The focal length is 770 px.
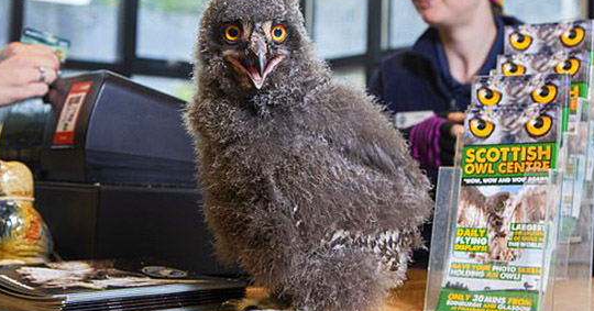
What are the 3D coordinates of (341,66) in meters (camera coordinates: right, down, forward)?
(0.29, -0.59, 5.09)

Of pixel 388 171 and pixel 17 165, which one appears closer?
pixel 388 171

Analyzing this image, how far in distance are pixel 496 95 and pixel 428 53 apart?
87 cm

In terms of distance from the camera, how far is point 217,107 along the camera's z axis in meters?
0.75

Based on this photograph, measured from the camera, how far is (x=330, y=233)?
0.74 m

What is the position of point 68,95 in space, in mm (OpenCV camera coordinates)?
(-346, -92, 1155)

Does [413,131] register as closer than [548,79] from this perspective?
No

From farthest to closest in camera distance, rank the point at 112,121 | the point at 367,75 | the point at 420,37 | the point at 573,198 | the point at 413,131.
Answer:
the point at 367,75 > the point at 420,37 > the point at 413,131 > the point at 112,121 > the point at 573,198

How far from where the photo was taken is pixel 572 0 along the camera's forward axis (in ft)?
12.3

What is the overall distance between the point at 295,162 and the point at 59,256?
0.53 m

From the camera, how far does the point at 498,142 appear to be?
0.85 m

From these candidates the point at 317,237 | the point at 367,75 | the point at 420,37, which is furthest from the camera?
the point at 367,75

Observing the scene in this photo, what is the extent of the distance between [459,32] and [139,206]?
0.85 meters

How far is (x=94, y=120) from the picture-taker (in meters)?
1.09

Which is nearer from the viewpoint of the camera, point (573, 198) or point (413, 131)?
point (573, 198)

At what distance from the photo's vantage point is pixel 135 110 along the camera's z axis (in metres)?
1.14

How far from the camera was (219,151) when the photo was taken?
29.7 inches

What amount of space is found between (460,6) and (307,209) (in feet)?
3.16

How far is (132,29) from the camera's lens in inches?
224

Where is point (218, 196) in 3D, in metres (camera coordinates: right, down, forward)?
(-0.08, 0.04, 0.76)

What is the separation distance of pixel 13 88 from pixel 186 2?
4.97 meters

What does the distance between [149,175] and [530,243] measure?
1.89ft

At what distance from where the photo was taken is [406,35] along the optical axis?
4.69 meters
